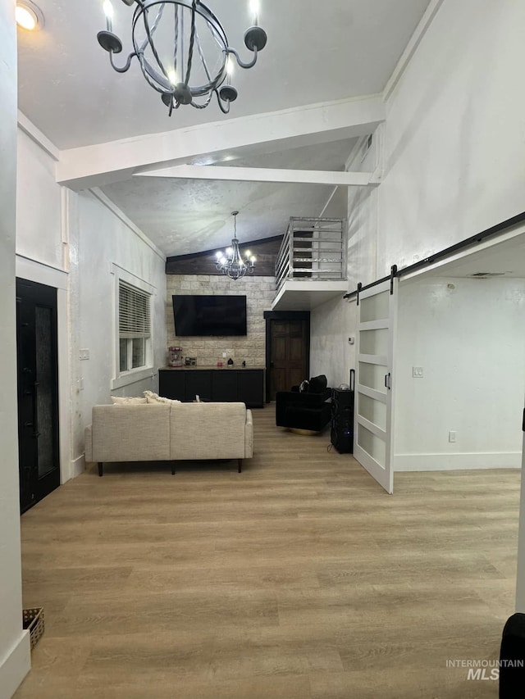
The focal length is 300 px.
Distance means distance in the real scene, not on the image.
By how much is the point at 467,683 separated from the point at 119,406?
3.29 m

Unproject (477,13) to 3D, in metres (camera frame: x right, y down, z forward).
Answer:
(1.40, -2.19, 1.97)

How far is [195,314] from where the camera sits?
7.21 meters

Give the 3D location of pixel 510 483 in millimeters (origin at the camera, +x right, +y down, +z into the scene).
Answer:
(2646, 1426, 3227)

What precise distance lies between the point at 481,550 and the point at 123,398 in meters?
3.65

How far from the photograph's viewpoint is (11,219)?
4.35 ft

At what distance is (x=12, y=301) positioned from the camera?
134 cm

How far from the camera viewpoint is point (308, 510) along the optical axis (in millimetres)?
2686

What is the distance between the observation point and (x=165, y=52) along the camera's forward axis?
2.23m

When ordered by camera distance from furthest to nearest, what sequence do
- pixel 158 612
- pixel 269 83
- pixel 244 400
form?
1. pixel 244 400
2. pixel 269 83
3. pixel 158 612

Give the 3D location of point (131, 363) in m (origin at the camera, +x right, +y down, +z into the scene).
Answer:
(-2.33, 0.25, 5.39)

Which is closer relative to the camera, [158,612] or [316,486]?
[158,612]

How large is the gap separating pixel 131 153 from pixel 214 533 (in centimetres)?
355

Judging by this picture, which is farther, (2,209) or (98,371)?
(98,371)

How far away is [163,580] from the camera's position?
1.90 meters

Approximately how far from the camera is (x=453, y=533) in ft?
7.86

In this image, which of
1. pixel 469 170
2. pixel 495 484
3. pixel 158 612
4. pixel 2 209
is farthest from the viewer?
pixel 495 484

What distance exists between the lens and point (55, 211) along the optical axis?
3.07 metres

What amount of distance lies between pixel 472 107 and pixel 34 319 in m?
3.84

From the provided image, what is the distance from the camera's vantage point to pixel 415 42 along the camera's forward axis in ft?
8.63

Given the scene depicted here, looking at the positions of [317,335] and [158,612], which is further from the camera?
[317,335]

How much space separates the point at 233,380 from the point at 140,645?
208 inches

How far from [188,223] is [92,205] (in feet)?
6.32
